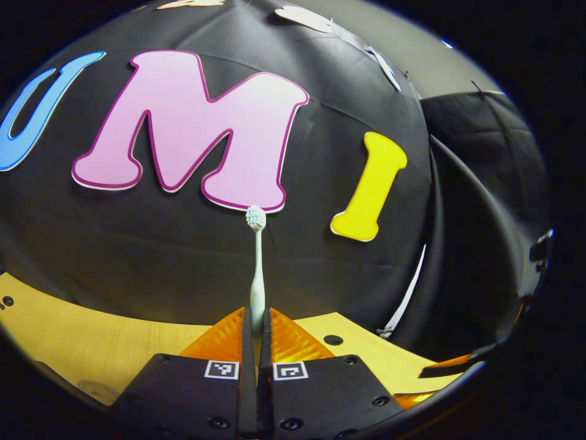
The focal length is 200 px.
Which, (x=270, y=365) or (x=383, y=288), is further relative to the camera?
(x=383, y=288)

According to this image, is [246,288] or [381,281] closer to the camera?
[246,288]

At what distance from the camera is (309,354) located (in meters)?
0.07

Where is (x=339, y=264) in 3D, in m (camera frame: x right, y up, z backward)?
(0.116, -0.122, -0.456)

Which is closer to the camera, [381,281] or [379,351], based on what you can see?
[379,351]

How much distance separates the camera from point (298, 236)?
37.9 centimetres

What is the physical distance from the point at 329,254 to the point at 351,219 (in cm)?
10.2

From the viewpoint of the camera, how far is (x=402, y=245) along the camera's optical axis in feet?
1.92

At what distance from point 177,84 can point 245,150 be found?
179 mm

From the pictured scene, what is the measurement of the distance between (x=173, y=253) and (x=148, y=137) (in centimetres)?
21.4

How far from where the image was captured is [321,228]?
0.40 metres

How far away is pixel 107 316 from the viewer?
8.86 inches

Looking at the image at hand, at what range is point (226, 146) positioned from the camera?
10.68 inches

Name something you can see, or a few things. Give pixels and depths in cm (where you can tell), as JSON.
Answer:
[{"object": "black booth wall", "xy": [113, 256], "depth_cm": 21.2}, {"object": "toothbrush", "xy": [256, 263]}, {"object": "wooden desktop", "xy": [101, 342]}]

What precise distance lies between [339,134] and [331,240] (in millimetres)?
262

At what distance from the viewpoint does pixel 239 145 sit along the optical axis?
0.919 ft

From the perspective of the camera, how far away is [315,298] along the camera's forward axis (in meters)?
0.45

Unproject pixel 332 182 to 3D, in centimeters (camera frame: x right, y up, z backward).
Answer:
(8.3, 8.7, -39.3)
